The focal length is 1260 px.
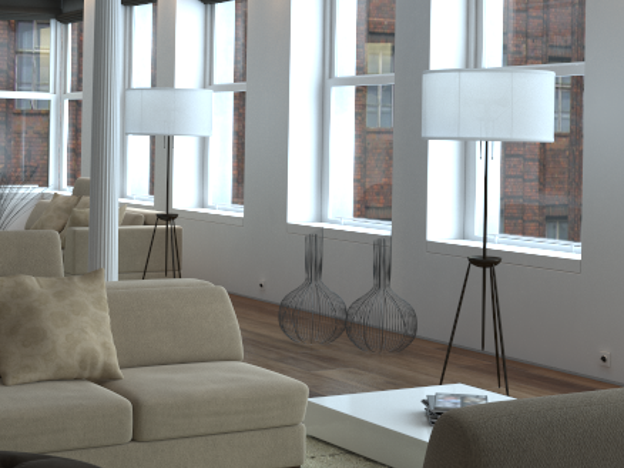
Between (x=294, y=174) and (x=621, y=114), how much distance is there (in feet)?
11.6

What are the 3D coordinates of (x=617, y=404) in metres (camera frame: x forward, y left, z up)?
(2.08, -0.48, -0.27)

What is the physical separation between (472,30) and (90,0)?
19.7ft

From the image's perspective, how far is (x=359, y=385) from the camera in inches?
278

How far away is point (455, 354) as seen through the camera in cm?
821

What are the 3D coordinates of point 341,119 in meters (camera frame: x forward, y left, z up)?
(10.15, -0.23, 0.92)

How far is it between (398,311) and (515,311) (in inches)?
31.3

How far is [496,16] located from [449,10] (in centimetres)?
32

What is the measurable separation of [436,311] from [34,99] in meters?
7.82

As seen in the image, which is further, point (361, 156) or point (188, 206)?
point (188, 206)

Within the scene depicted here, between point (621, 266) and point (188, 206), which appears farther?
point (188, 206)

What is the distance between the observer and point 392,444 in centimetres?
520

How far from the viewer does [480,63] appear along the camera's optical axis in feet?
28.8

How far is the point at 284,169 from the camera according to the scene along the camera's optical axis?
10257 millimetres

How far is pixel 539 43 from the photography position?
830 cm

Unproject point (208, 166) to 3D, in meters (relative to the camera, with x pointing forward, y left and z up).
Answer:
(12.00, 0.99, 0.65)

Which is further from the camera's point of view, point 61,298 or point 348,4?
point 348,4

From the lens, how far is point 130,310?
5323mm

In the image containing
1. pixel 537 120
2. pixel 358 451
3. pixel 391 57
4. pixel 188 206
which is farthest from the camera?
pixel 188 206

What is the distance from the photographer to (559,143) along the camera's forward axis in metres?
8.14

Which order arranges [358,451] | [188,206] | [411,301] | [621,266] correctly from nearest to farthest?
1. [358,451]
2. [621,266]
3. [411,301]
4. [188,206]

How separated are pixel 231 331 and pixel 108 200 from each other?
2290 millimetres

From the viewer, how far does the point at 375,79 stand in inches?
383
